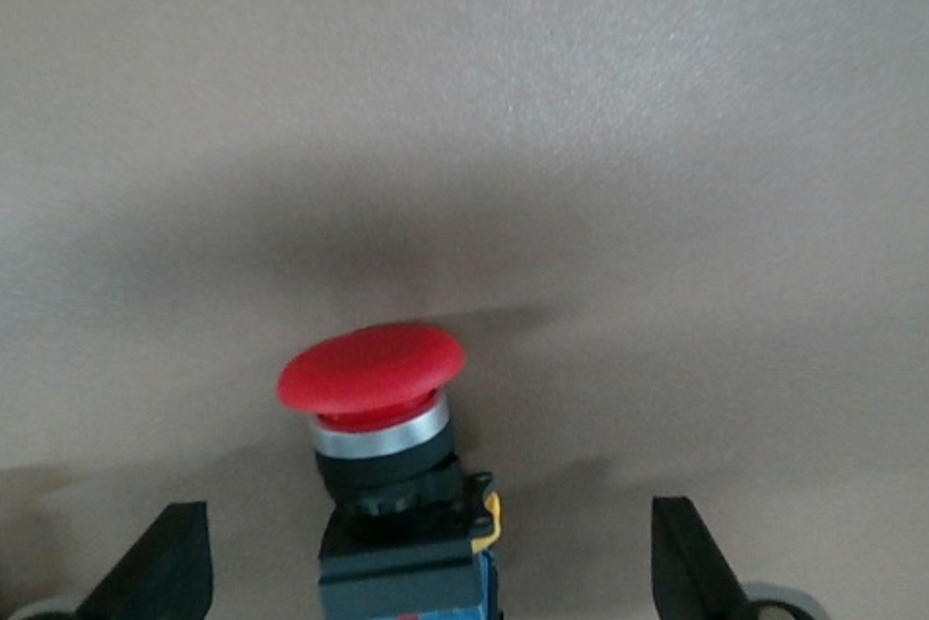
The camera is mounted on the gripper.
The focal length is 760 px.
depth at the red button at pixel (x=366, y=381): 15.8 cm.
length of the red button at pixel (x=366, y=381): 4.0 cm.
